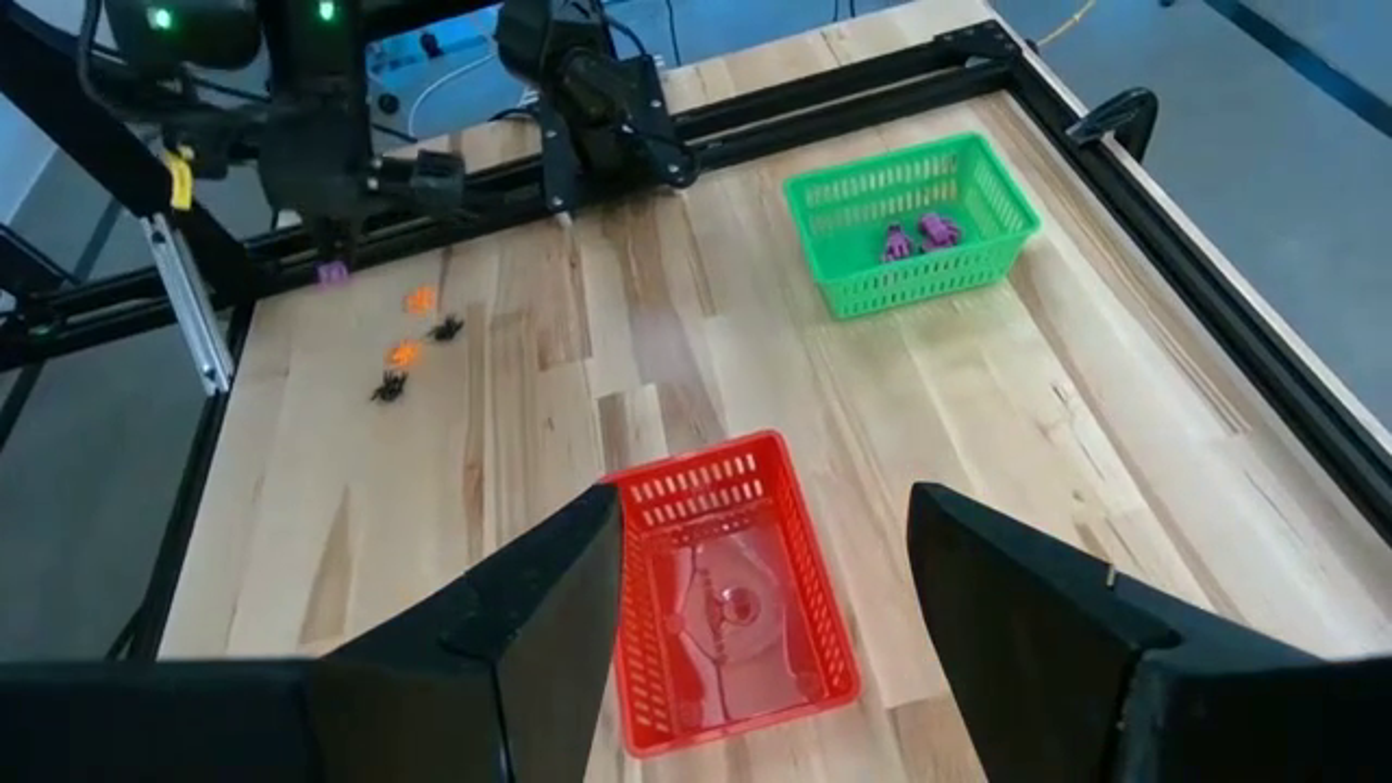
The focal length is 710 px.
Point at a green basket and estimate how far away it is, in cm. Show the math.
Location: (945, 177)
Endpoints: (806, 251), (1023, 196)
Size in pixels = sqrt((1023 - 806)^2 + (251 - 196)^2) = 224 px
Actual size ≈ 16.0 cm
Depth = focal length * actual size / size in pixels = 710 * 16.0 / 224 = 50.7 cm
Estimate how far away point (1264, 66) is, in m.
1.83
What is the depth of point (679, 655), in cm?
39.8
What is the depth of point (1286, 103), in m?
1.74
